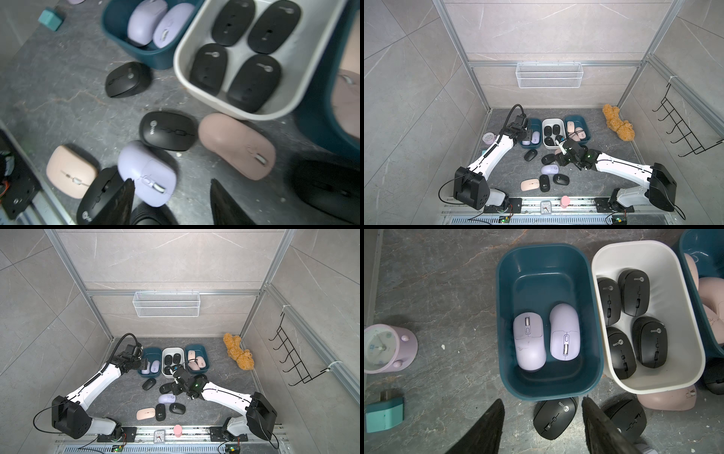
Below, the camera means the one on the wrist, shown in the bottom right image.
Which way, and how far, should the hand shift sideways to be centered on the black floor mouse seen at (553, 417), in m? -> Estimate: 0.018 m right.
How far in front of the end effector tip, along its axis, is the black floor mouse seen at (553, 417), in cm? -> Estimated 7.6 cm.
